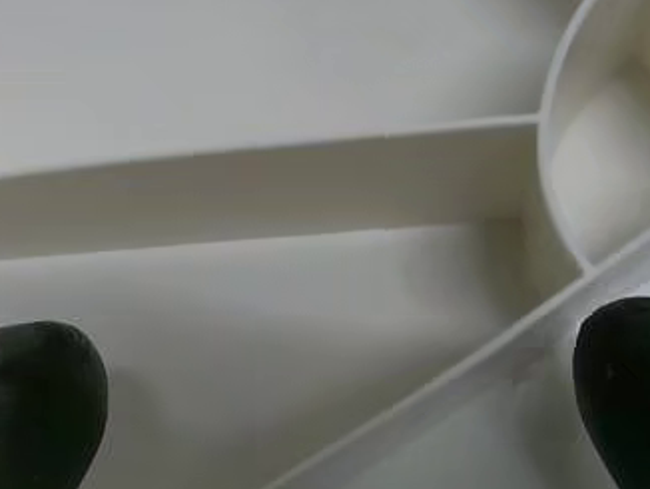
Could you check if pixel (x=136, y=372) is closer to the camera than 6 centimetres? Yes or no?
No
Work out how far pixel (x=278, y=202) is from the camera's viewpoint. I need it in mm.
Approximately 119 millimetres.
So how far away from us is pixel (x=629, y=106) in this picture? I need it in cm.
Its depth is about 12.3 centimetres.
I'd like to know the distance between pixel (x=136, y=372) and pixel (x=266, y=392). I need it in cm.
Straight line: 2.2 centimetres.
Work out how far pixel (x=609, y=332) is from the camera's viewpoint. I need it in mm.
I'd say 94 millimetres.
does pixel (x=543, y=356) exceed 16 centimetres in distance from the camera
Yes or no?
No
